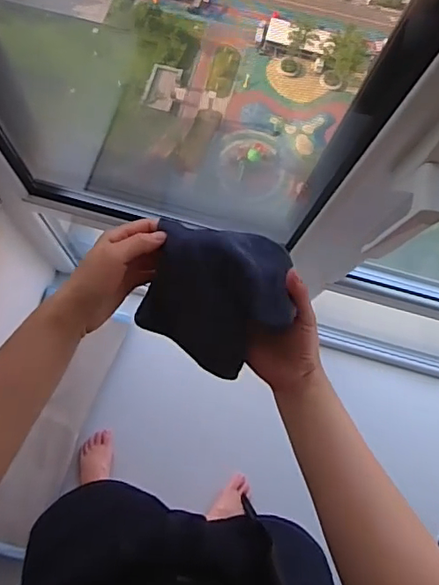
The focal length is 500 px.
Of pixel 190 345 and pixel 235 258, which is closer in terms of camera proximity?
pixel 235 258

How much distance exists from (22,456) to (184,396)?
428 mm

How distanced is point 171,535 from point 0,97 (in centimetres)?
55.5

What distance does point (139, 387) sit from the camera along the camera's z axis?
4.671 feet

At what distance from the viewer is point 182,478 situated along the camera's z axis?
1439 mm

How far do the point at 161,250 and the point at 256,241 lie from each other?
0.10 metres

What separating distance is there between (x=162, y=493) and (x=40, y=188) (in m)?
0.90

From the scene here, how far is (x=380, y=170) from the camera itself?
48.2cm

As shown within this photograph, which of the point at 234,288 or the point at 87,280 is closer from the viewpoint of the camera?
the point at 87,280

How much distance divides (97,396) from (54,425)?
12.4cm

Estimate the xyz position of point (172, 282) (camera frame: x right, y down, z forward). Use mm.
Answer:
(-46, -15, 485)

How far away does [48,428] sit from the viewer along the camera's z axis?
1.36 meters

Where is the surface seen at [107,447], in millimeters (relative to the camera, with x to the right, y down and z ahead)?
(-288, 369, 1366)

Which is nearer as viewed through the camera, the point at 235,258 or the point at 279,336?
the point at 235,258

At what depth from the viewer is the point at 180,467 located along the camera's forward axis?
4.721 feet

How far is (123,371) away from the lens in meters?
1.41

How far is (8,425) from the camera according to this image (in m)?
0.42

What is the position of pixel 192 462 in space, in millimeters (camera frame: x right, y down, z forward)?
(-77, 423, 1438)

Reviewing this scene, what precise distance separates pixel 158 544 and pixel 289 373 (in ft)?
0.64

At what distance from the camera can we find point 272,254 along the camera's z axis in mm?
506

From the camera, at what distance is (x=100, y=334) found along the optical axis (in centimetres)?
137.4
